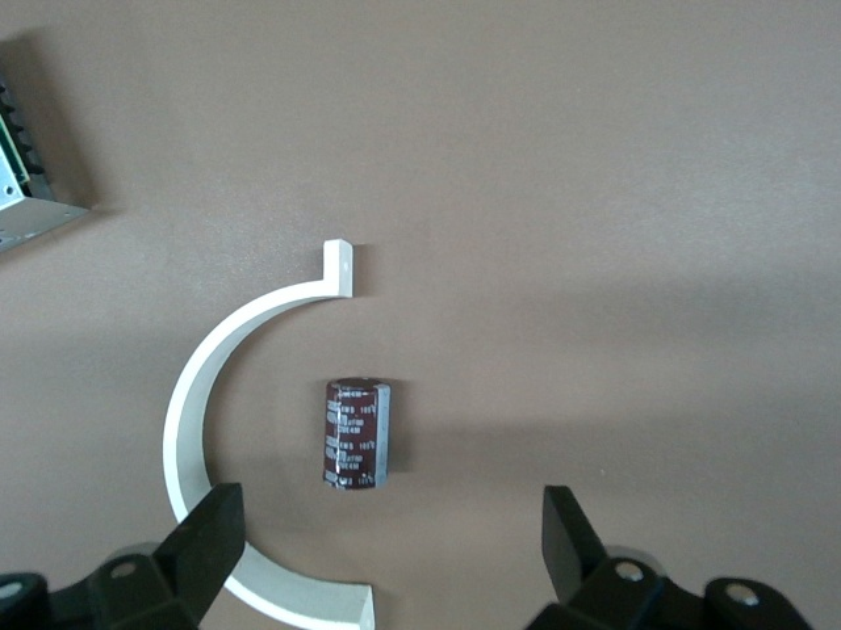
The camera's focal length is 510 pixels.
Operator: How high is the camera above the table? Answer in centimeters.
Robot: 24.6 centimeters
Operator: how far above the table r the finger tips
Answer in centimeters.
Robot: 8.9 centimeters
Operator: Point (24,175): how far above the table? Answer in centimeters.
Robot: 3.4 centimeters
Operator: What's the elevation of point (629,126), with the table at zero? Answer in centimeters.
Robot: 0.0 centimeters
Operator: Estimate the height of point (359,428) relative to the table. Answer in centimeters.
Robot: 2.9 centimeters
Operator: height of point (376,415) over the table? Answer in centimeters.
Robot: 2.6 centimeters
